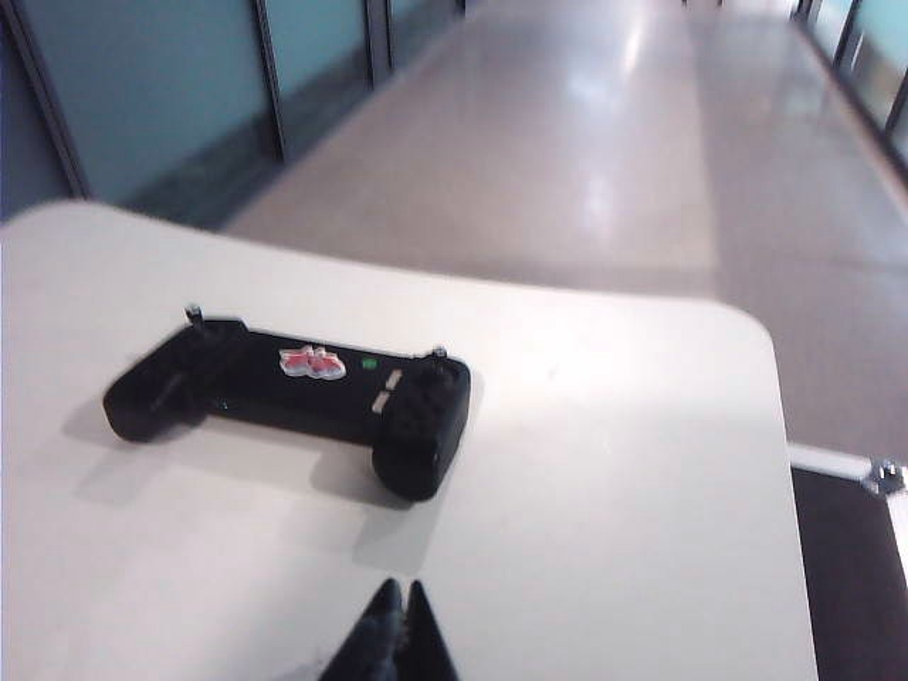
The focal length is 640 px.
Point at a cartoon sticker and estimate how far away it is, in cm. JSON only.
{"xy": [314, 362], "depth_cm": 44.3}
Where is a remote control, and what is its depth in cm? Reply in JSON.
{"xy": [395, 405], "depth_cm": 39.0}
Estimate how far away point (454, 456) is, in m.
0.41
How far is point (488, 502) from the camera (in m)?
0.39
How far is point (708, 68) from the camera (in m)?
3.54
